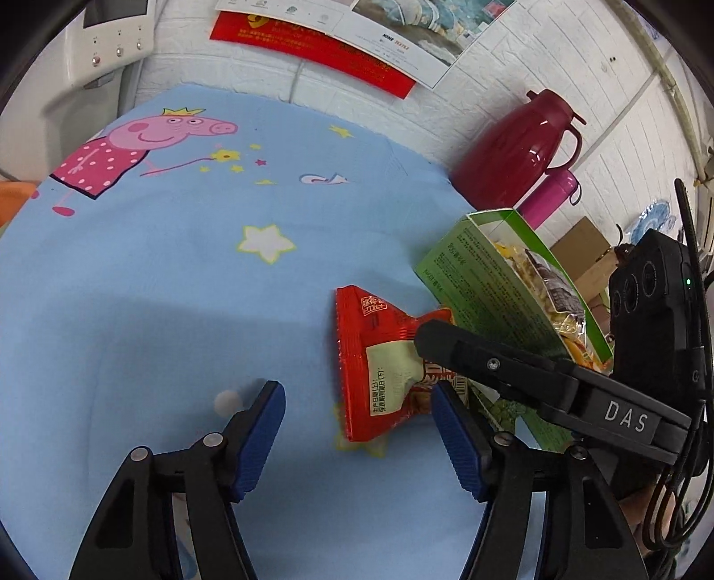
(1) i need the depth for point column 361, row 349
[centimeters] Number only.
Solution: 13.8
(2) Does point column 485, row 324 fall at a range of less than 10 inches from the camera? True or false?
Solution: true
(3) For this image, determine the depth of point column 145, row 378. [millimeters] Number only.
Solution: 96
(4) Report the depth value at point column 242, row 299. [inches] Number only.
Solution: 5.6
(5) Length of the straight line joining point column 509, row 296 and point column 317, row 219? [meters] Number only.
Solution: 0.161
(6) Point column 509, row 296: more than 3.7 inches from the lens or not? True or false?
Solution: true
